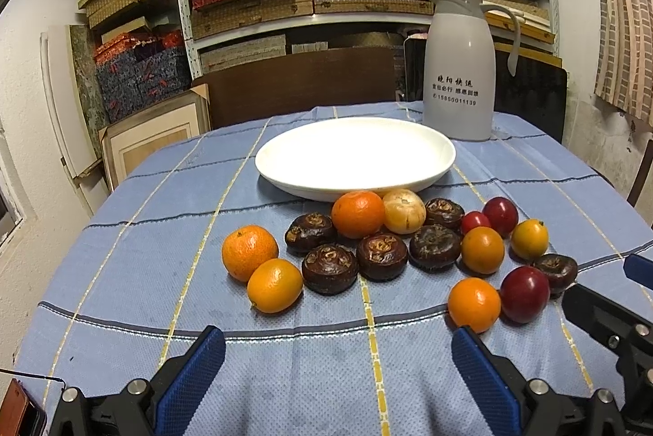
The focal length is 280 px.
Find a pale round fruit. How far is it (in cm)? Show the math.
Pixel: (405, 212)
Edge pixels: (385, 212), (426, 211)
Size in pixels = sqrt((426 - 385)^2 + (212 - 211)^2) = 41 px
Real size ≈ 3.6 cm
Distance from the camera = focal length * real size / size in pixels = 280 * 3.6 / 41 = 24.6 cm
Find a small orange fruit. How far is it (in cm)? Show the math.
Pixel: (248, 246)
Edge pixels: (226, 268), (269, 232)
Size in pixels = sqrt((269 - 226)^2 + (268 - 232)^2) = 56 px
Real size ≈ 4.4 cm
Distance from the camera = focal length * real size / size in pixels = 280 * 4.4 / 56 = 22.0 cm
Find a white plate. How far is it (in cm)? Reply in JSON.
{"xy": [318, 161], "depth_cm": 37.3}
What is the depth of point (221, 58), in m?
0.937
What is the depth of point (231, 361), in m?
0.169
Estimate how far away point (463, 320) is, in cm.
15.6
